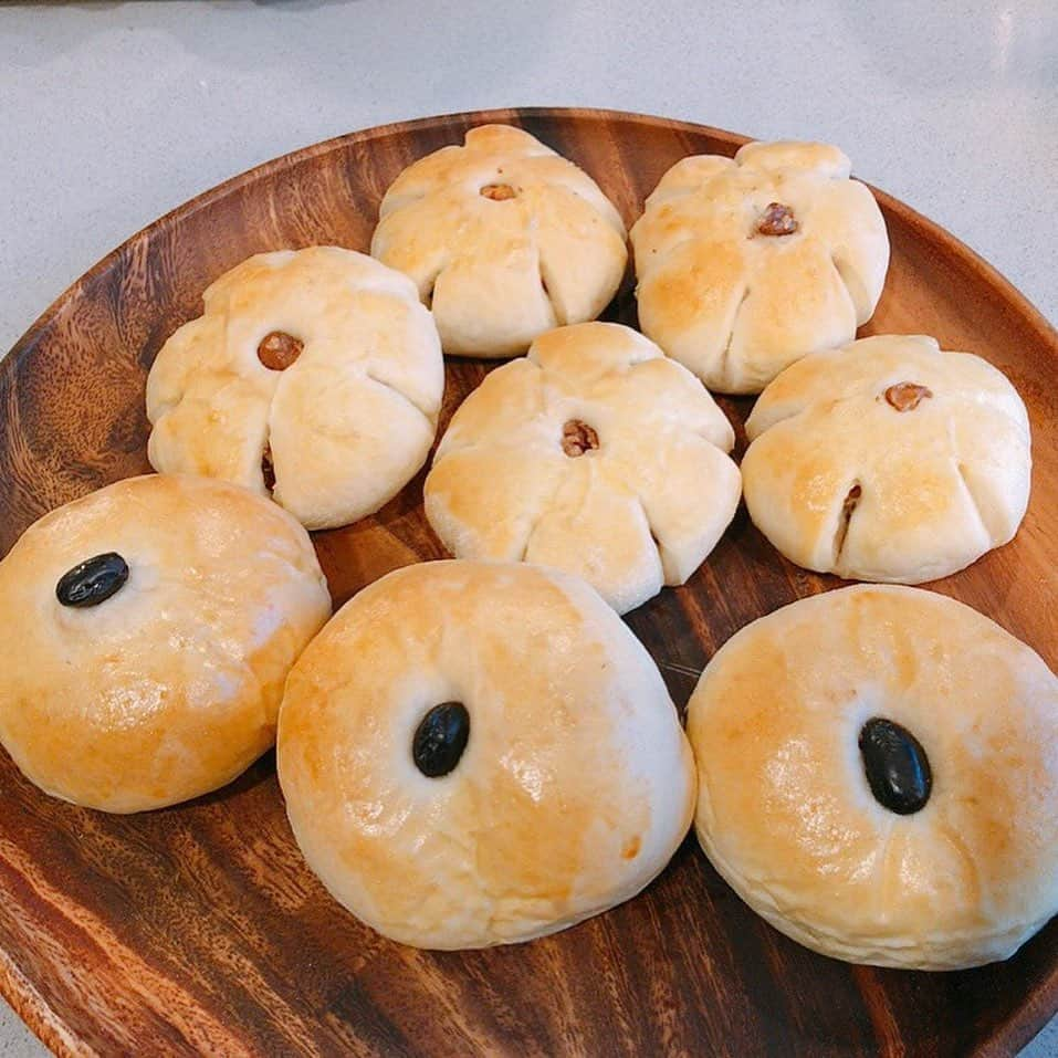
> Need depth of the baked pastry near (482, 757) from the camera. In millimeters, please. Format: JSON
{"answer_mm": 266}
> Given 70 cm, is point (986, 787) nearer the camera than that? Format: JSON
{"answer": true}
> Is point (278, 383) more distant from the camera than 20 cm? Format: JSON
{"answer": true}
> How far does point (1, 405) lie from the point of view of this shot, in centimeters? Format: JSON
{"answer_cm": 35.5}
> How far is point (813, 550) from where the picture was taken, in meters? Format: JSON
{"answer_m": 0.318}
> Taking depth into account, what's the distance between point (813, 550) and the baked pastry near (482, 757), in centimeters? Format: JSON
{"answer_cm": 9.2}
